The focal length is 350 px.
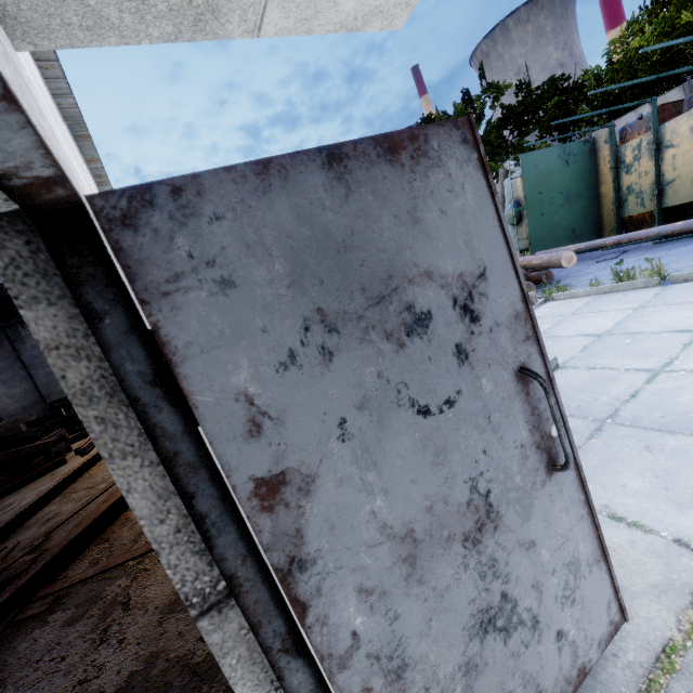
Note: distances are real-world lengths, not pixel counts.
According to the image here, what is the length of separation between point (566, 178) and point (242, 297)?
545 inches

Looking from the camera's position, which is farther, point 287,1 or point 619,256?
point 619,256

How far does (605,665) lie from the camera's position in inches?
58.4

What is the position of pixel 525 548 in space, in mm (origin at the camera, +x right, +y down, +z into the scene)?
(649, 731, 1255)

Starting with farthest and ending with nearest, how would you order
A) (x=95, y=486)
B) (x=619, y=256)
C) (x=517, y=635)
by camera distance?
1. (x=619, y=256)
2. (x=95, y=486)
3. (x=517, y=635)

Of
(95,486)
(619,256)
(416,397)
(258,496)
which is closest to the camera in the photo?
(258,496)

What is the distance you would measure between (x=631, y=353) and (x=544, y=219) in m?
9.35

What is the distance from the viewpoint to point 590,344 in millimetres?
4523

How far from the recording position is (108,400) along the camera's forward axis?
2.56 ft

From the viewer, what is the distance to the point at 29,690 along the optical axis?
2484 millimetres

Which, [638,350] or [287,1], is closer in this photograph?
[287,1]

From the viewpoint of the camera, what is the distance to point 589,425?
3018 mm

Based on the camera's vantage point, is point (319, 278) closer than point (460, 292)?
Yes

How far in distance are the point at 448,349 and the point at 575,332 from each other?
502cm

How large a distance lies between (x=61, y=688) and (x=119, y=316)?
10.7 feet

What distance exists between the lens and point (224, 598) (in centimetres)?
88

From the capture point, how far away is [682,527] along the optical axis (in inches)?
74.7

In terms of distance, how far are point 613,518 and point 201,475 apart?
246 cm

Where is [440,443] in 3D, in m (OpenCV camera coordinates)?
(0.30, 0.31, 1.09)

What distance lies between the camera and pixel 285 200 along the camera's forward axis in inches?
35.1

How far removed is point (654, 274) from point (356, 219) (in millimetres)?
6967

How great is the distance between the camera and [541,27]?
77625 millimetres

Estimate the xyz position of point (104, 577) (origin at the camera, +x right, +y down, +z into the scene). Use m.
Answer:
(-2.47, 2.36, 3.54)
